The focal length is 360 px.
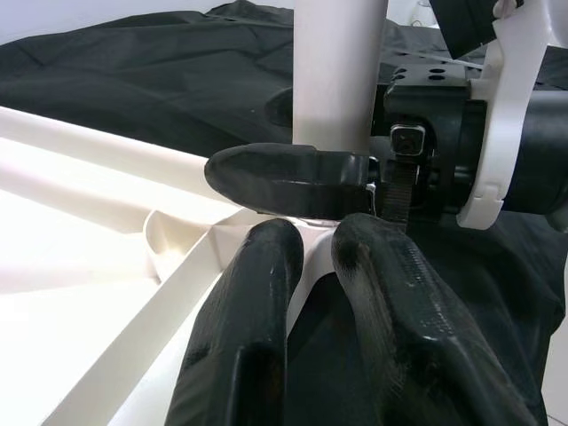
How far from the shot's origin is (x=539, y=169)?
11.6cm

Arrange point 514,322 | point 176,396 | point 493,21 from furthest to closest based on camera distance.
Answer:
point 514,322, point 493,21, point 176,396

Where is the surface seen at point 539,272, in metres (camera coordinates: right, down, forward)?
(0.139, 0.034, 0.199)

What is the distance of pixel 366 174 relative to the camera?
119 mm

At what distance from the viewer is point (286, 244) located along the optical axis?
0.278 ft

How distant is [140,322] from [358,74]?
0.119 meters

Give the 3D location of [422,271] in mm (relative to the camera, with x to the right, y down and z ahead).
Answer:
(25, 11, 67)

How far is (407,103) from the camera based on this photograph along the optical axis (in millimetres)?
122

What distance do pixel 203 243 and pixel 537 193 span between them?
0.122 meters

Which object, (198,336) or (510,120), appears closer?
(198,336)

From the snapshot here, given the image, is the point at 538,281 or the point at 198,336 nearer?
the point at 198,336

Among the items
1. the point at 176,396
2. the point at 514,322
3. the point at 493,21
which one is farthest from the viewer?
the point at 514,322

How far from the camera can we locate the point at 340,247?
0.088 m

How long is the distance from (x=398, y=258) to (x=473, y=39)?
9.4 cm

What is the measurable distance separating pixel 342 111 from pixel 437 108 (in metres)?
0.037

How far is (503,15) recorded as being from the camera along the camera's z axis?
10.3 centimetres

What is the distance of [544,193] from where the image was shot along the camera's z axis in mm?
119

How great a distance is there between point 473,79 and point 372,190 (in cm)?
5.4

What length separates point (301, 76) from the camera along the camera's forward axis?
14.4cm

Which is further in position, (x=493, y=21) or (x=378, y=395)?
(x=493, y=21)

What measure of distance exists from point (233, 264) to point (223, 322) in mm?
16

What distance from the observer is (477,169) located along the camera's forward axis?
118 millimetres

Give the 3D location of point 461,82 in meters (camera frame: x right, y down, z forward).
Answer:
(0.059, -0.044, 0.121)
